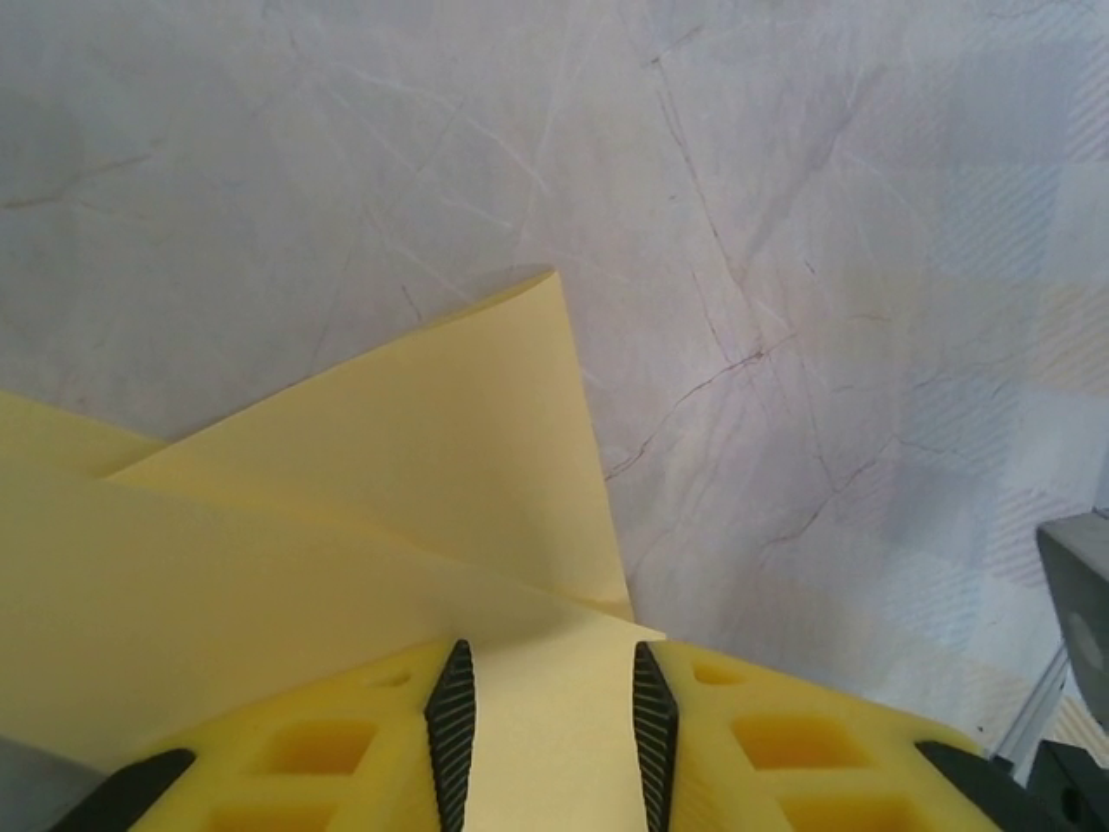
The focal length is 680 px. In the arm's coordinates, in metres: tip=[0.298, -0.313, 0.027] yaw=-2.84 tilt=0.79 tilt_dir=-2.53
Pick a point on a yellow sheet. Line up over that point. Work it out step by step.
Yellow sheet: at (156, 611)
Spot straight below the gripper: (507, 649)
Offset right in the picture ≈ -0.043 m
Offset up in the picture ≈ 0.023 m
Picture right, in the arm's axes = (cos(yaw), sin(yaw)) = (cos(-2.84), sin(-2.84)) = (-0.955, -0.297)
Picture up, in the arm's axes = (-sin(yaw), cos(yaw)) = (0.297, -0.955)
Move = offset right × picture right + offset up × picture up = -0.043 × (-0.955, -0.297) + 0.023 × (0.297, -0.955) = (0.048, -0.009) m
Goal = tip + move = (0.298, -0.313) + (0.048, -0.009) = (0.346, -0.322) m
Distance to move = √(0.048² + (-0.009)²) = 0.049 m
Lined up to begin with (within 0.02 m)? 0.049 ≥ 0.02, so no
